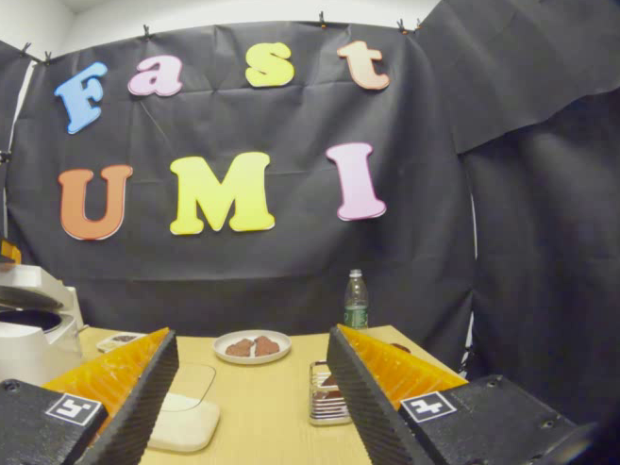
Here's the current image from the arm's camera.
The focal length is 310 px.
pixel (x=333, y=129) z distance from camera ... 1045 millimetres
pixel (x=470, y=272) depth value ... 1041 millimetres
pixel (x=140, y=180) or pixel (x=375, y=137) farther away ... pixel (x=375, y=137)
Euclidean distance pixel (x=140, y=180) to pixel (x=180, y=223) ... 224 millimetres
